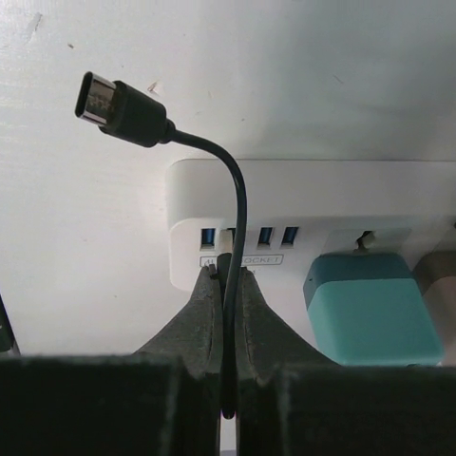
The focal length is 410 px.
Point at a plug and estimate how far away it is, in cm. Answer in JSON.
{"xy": [114, 106], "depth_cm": 8.0}
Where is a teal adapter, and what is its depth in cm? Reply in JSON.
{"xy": [369, 315], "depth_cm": 15.1}
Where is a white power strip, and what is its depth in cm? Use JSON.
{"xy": [400, 199], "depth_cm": 16.0}
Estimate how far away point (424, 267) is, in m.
0.174
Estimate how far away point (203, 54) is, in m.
0.130
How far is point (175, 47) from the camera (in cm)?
12.7
